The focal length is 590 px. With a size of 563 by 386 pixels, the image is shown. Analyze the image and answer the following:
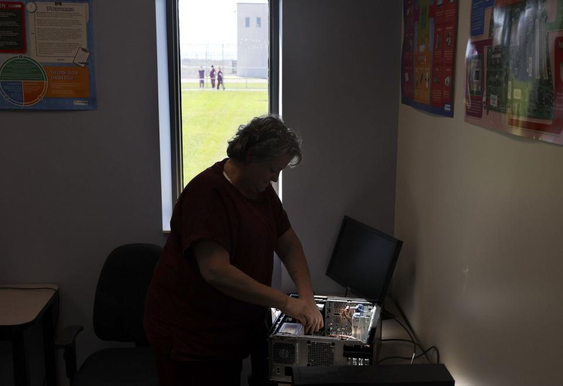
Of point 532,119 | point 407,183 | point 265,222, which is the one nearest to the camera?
point 532,119

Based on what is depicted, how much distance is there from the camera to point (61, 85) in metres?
2.74

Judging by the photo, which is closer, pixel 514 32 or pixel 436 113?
pixel 514 32

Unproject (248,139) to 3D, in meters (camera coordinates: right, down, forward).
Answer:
(-0.10, -0.17, 1.82)

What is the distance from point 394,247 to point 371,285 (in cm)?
21

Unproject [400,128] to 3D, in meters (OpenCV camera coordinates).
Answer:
(0.55, -0.30, 2.74)

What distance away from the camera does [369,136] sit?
278cm

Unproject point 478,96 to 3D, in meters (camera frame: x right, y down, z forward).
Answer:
(0.55, -0.27, 1.66)

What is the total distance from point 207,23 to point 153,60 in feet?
1.23

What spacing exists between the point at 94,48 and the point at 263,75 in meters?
0.82

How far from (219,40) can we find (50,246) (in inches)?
51.8

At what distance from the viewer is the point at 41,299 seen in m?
2.74

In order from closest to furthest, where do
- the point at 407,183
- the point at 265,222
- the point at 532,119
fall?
1. the point at 532,119
2. the point at 265,222
3. the point at 407,183

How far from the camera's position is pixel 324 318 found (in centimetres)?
216

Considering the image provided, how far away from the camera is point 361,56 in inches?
107

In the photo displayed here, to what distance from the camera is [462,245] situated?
1.85m

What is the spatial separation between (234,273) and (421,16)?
1.24 meters

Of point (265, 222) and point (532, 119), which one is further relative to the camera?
point (265, 222)

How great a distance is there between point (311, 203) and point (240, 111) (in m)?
0.62

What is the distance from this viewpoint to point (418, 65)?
7.64 feet

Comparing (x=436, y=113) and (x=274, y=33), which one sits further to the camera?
(x=274, y=33)

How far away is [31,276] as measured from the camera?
9.57 ft

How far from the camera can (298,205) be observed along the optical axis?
2824 millimetres
